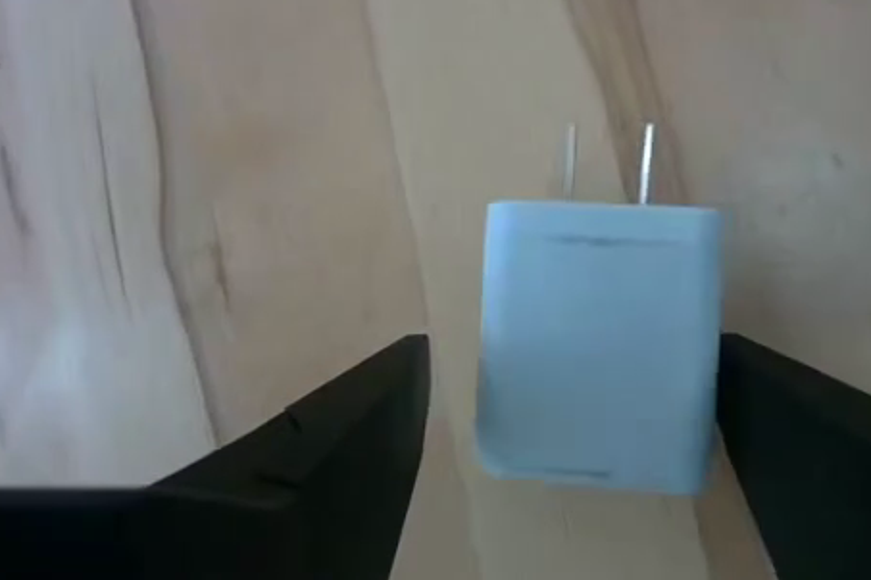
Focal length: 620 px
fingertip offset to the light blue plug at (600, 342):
right: 0.2 centimeters / up: 0.9 centimeters / back: 1.2 centimeters
